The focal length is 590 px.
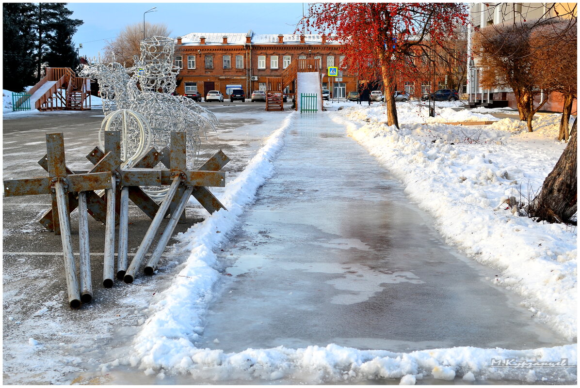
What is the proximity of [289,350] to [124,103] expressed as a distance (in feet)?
23.0

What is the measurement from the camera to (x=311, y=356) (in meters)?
3.51

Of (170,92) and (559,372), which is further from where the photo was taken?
(170,92)

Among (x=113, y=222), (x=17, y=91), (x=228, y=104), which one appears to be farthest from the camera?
(x=228, y=104)

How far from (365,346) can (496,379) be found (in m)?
0.83

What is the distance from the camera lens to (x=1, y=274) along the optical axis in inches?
203

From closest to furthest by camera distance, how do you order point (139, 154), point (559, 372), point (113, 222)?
point (559, 372), point (113, 222), point (139, 154)

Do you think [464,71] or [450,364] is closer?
[450,364]

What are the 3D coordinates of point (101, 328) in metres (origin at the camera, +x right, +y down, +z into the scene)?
(-1.31, 0.94, 4.08)

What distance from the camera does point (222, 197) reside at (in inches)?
323

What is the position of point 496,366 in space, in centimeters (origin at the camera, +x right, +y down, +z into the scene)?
(122, 102, 347)

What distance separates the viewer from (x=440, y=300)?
469 centimetres

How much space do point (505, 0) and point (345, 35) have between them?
8.72m

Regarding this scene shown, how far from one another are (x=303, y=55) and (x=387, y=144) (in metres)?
66.3

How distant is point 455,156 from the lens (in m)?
12.4

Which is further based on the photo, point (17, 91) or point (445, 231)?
point (17, 91)

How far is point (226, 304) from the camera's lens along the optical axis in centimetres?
459

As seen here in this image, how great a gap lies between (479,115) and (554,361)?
25.8 m

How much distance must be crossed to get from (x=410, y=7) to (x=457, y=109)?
21.9 m

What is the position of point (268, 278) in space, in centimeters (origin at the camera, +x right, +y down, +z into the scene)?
(-19, 76, 521)

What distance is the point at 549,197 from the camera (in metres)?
7.04

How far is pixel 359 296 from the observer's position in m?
4.76

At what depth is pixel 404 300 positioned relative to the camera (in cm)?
467
